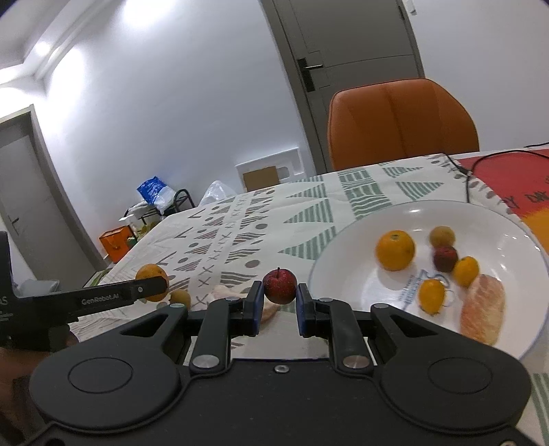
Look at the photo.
Along the camera's viewing axis, the spot at x=331, y=126 is 63 cm out.
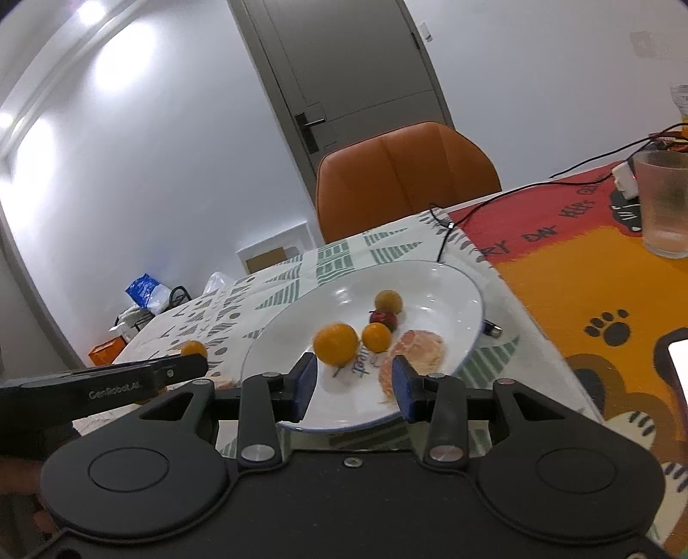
Along the camera's viewing axis, the spot at x=314, y=243 is 177 cm out.
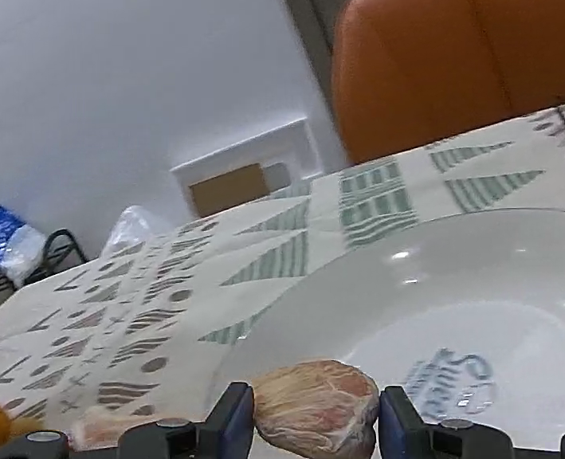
Along the camera's viewing axis, the spot at x=359, y=92 is 72 cm out.
